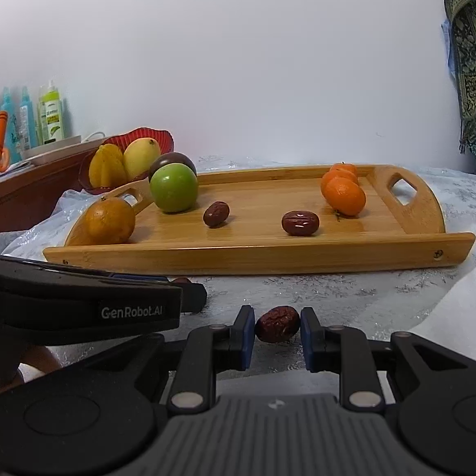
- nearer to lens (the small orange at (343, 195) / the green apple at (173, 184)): small orange
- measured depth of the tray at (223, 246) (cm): 21.8
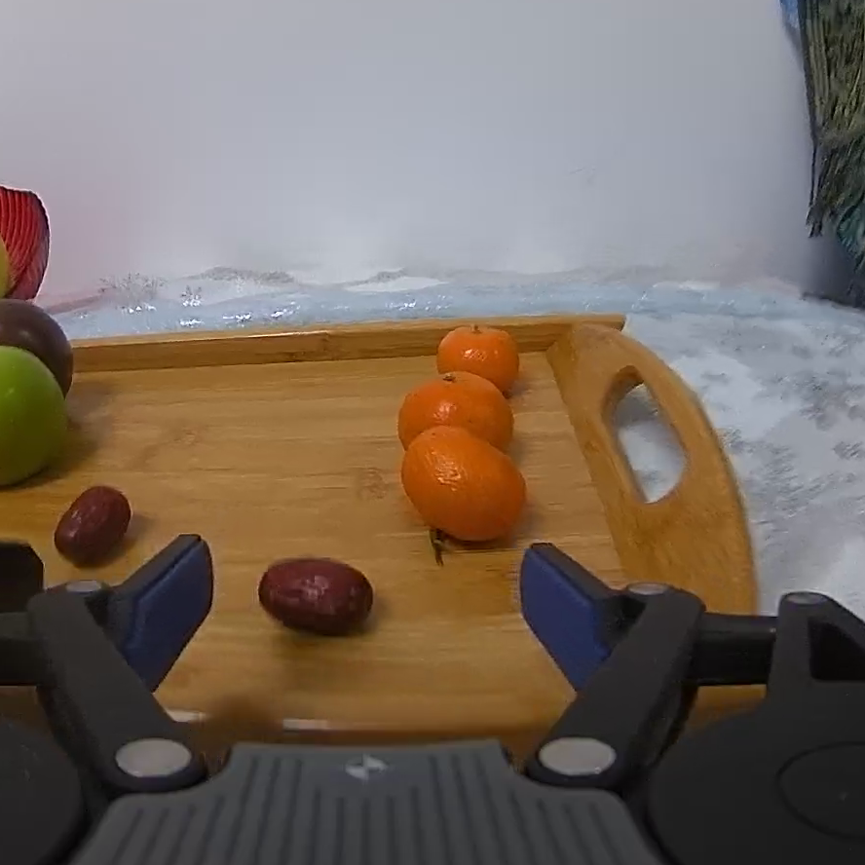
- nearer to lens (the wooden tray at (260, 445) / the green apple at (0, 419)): green apple
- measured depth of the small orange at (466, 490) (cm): 21.8
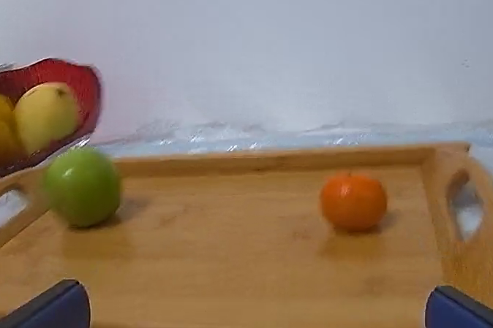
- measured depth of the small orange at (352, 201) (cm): 32.5
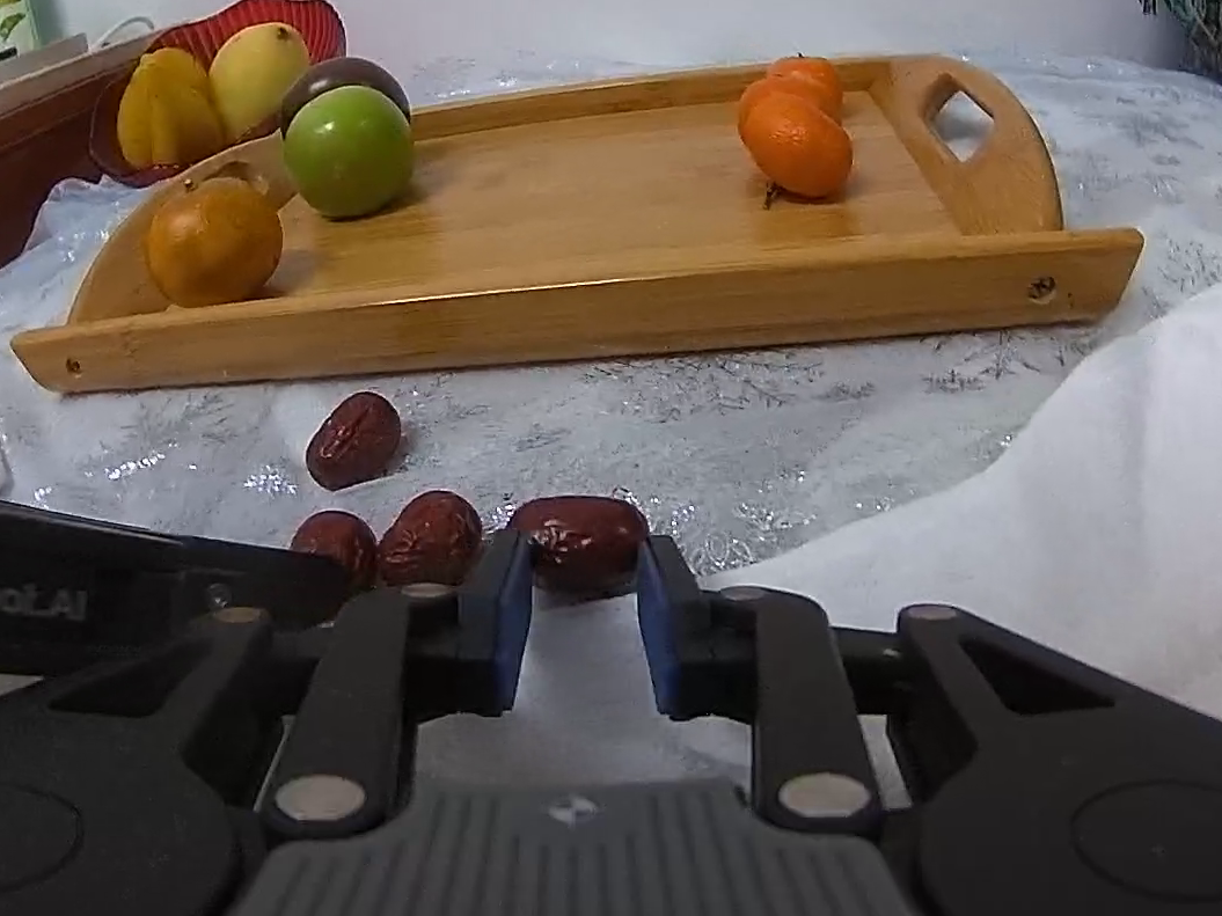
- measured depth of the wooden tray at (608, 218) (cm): 32.5
